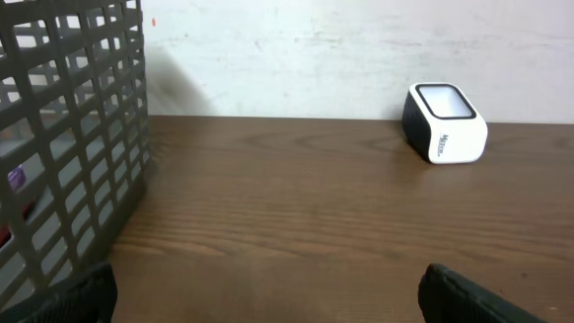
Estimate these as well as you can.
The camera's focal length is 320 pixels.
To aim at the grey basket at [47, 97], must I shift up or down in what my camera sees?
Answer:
Up
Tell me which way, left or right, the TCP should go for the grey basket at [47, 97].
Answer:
Left
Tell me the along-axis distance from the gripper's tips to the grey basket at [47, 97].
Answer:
About 14 cm
